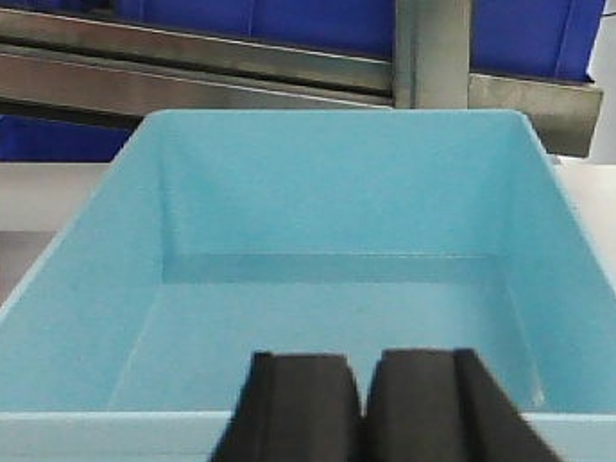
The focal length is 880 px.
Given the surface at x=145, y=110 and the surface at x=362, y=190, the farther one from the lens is the surface at x=145, y=110.
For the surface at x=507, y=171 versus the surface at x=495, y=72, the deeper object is the surface at x=495, y=72.
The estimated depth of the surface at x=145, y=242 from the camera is 51.8 centimeters.
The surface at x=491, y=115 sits 52.5 centimeters from the camera.
